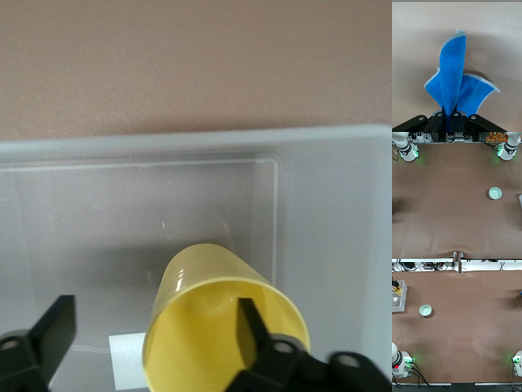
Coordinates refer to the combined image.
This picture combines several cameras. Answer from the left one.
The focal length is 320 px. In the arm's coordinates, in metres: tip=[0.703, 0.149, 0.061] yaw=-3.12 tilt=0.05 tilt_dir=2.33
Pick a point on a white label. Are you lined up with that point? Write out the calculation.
White label: pixel (126, 359)
Where the gripper would land: (156, 319)
Error right in the picture ~ -0.025 m
Error up in the picture ~ -0.063 m
Picture right, in the arm's axes = (cos(yaw), sin(yaw)) = (cos(-3.12), sin(-3.12)) = (-1.000, -0.022)
Picture up, in the arm's axes = (-sin(yaw), cos(yaw)) = (0.022, -1.000)
Move = error right * picture right + error up * picture up = -0.025 * (-1.000, -0.022) + (-0.063) * (0.022, -1.000) = (0.024, 0.064) m
New position = tip + move = (0.703, 0.149) + (0.024, 0.064) = (0.727, 0.213) m
Distance to move = sqrt(0.024**2 + 0.064**2) = 0.068 m
Lined up (within 0.02 m)? 0.068 >= 0.02, so no
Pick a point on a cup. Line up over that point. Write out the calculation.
Cup: pixel (222, 327)
Where the gripper would land: (156, 319)
Error right in the picture ~ 0.042 m
Error up in the picture ~ -0.030 m
Picture right, in the arm's axes = (cos(yaw), sin(yaw)) = (cos(-3.12), sin(-3.12)) = (-1.000, -0.022)
Picture up, in the arm's axes = (-sin(yaw), cos(yaw)) = (0.022, -1.000)
Move = error right * picture right + error up * picture up = 0.042 * (-1.000, -0.022) + (-0.030) * (0.022, -1.000) = (-0.043, 0.029) m
New position = tip + move = (0.703, 0.149) + (-0.043, 0.029) = (0.660, 0.178) m
Distance to move = sqrt((-0.043)**2 + 0.029**2) = 0.052 m
Already lined up (within 0.02 m)? 0.052 >= 0.02, so no
